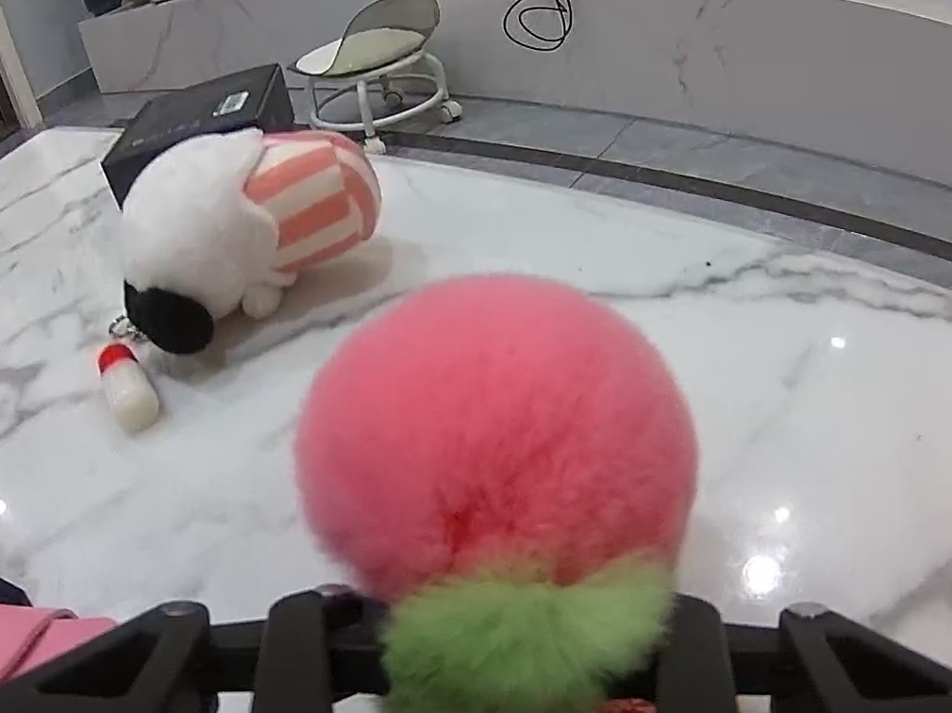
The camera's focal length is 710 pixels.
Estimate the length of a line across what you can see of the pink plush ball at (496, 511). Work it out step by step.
Real size ~ 6.5 cm
Opposite edges: (304, 511), (691, 511)
Size in pixels = 691 - 304 = 387 px
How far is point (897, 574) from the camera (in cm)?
17.0
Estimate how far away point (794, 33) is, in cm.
102.9
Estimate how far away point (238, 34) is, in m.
1.676
